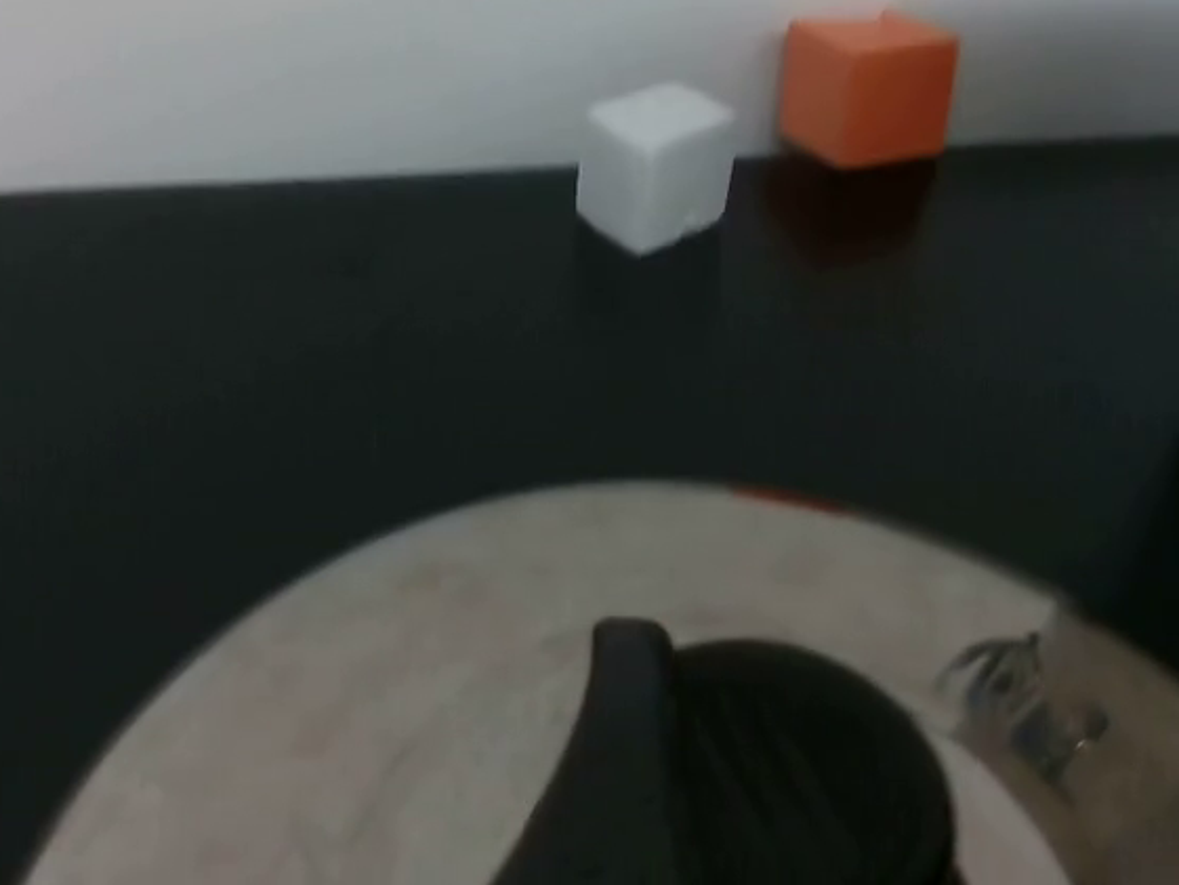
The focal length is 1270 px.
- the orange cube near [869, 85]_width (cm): 4.9
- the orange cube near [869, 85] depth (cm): 36.2
